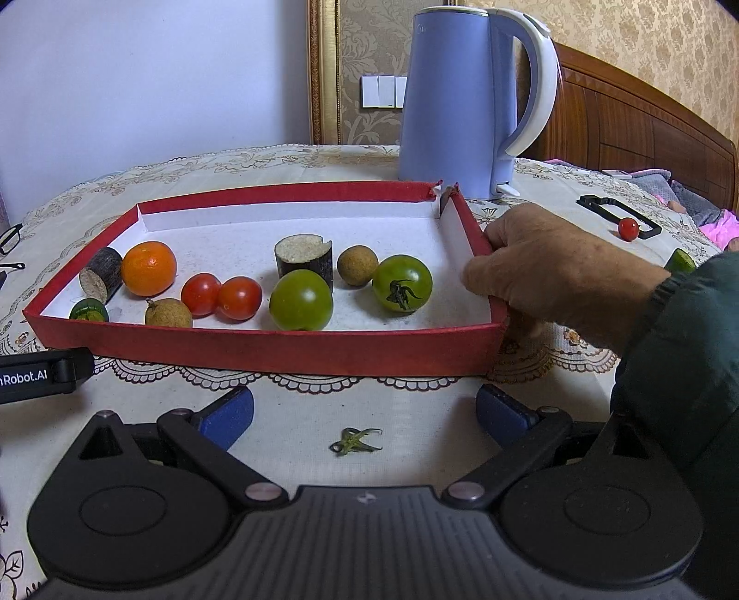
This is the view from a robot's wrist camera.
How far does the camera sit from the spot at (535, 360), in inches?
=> 6.7 in
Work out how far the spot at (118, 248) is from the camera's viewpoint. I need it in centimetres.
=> 26.4 cm
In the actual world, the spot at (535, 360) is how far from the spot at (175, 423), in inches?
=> 6.7 in
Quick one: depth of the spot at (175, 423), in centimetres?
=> 7.9 cm
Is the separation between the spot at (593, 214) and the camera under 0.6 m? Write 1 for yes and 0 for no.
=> 1
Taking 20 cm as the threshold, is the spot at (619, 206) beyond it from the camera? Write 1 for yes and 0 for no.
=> 1
